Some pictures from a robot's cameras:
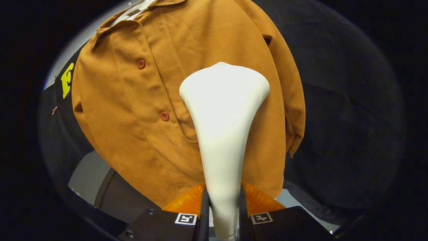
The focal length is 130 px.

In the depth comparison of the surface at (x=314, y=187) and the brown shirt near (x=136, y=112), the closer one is the brown shirt near (x=136, y=112).
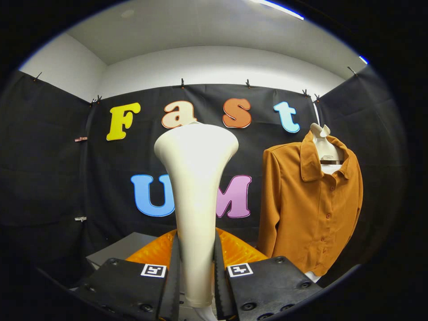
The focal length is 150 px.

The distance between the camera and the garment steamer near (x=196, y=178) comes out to 115 mm.
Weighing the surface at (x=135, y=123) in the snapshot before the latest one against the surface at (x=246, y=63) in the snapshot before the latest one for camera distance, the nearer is the surface at (x=246, y=63) in the snapshot before the latest one.
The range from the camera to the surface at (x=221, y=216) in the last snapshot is 826 mm.
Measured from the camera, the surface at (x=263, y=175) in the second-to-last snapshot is 206 mm away.
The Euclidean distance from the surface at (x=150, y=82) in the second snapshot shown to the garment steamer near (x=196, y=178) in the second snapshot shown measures 1319 mm.
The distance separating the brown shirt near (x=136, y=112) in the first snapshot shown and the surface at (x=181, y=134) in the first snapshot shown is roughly 85 mm.
